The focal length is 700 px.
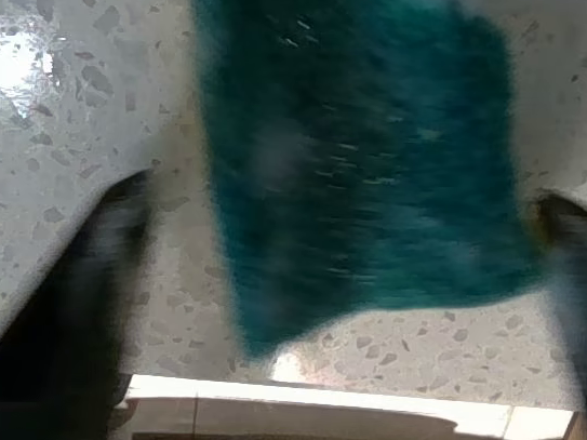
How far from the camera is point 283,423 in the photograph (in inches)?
47.94

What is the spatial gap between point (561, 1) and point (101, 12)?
0.08 meters

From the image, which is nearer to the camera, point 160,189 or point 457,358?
point 160,189

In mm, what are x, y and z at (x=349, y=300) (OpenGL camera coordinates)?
(10, -15, -129)

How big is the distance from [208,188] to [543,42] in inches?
2.57

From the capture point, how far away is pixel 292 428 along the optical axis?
122.1cm

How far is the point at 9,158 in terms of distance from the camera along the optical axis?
0.13 metres

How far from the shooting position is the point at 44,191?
5.15 inches

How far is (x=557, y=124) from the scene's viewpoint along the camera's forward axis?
12.9cm

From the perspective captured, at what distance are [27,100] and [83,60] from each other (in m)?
0.01

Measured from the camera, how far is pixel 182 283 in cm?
14.2

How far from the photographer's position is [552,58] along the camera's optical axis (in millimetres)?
123

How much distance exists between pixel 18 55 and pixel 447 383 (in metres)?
0.11

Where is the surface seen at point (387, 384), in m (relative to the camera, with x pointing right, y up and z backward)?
(0.021, -0.037, -0.156)

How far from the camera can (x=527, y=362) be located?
6.08 inches

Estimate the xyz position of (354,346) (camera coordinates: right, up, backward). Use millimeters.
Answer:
(13, -28, -151)

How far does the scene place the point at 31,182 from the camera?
5.11 inches

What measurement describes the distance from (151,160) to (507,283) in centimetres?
6.8

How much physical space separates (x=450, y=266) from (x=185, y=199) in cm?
5.1
